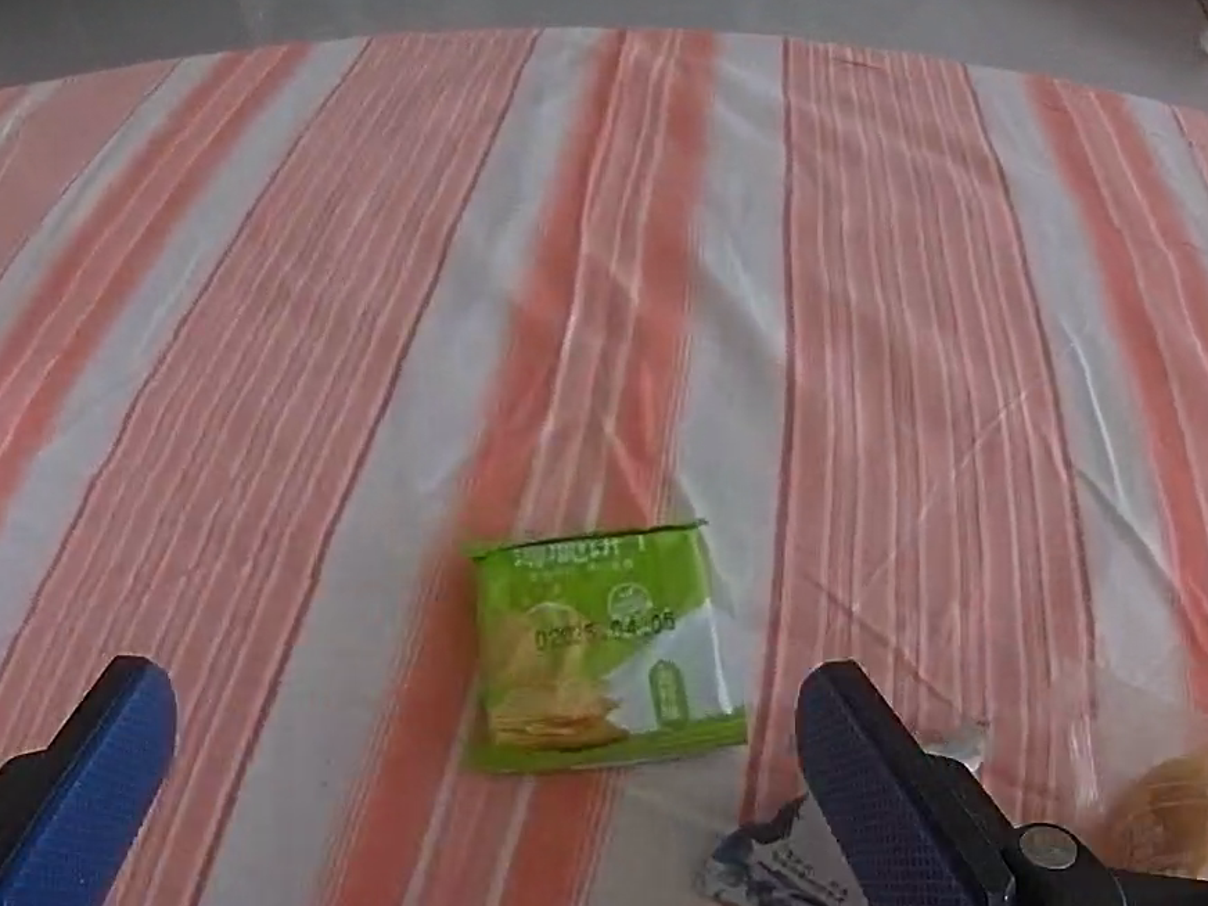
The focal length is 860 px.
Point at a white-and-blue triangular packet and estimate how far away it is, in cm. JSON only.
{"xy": [786, 881], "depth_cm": 14.5}
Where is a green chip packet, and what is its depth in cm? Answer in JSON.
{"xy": [606, 653], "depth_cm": 17.1}
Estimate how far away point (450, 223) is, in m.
0.278
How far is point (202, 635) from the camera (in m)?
0.201
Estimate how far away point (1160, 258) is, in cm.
22.5
